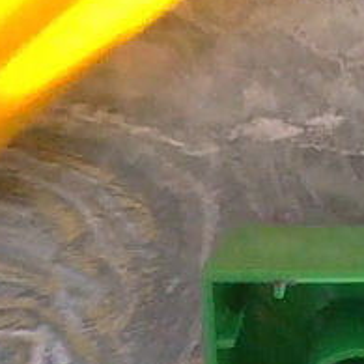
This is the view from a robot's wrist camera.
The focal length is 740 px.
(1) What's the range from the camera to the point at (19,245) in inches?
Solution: 4.9
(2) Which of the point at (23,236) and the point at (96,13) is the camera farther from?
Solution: point at (23,236)
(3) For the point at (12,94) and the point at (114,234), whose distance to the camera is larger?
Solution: point at (114,234)
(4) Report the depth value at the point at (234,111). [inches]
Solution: 4.4
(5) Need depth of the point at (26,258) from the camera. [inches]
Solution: 4.9
